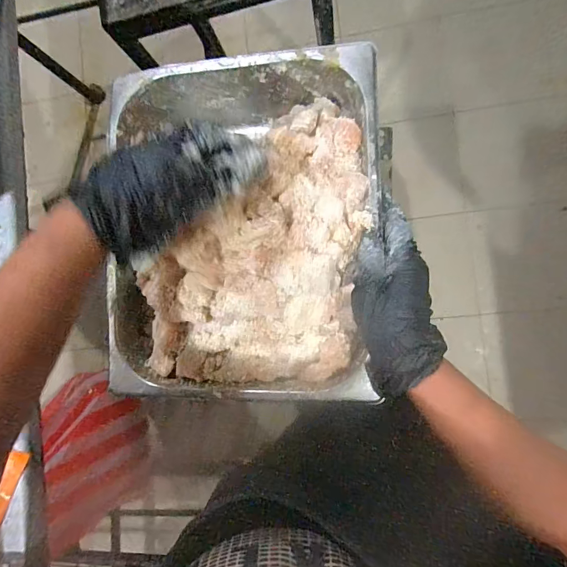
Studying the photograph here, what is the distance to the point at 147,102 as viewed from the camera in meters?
0.395

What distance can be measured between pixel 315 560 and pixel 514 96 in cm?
130.5

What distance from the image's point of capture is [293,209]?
0.325 metres

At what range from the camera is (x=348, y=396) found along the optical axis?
334mm

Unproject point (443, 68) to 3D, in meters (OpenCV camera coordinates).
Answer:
(0.460, -0.620, 1.109)

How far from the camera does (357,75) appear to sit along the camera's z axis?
34.0cm

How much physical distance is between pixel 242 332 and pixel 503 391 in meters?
0.998

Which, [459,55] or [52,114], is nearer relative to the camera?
[459,55]

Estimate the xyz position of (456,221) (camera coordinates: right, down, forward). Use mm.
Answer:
(510, -184, 1132)

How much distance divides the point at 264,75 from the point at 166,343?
0.278 m

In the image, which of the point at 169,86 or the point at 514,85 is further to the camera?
the point at 514,85

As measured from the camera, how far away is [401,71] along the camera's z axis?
1.124 metres

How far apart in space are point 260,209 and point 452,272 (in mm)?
962

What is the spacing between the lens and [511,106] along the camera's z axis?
111.1 cm

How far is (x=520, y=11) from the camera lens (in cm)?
102.6

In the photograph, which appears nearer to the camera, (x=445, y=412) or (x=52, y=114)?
(x=445, y=412)

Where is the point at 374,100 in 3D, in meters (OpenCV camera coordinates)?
(0.080, -0.162, 0.340)

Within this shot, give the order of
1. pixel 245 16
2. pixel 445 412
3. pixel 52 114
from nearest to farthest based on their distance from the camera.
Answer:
pixel 445 412, pixel 245 16, pixel 52 114

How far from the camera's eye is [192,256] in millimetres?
311

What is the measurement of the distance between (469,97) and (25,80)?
4.769 feet

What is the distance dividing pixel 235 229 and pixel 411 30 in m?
1.102

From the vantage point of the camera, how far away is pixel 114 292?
37.5 cm

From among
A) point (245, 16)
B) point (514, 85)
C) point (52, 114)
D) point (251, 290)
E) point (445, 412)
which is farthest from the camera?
point (52, 114)
